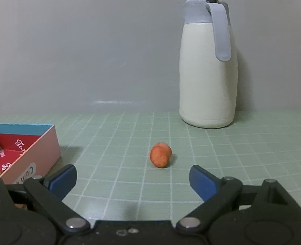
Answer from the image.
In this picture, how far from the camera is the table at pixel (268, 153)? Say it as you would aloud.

Twenty-nine centimetres

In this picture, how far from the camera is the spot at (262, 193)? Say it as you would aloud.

Seven centimetres

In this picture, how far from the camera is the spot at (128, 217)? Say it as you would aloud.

Nineteen centimetres

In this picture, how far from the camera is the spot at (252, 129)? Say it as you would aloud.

Thirty-seven centimetres

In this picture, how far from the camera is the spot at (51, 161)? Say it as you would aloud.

Twenty-seven centimetres

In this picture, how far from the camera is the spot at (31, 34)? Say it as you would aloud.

Forty-seven centimetres

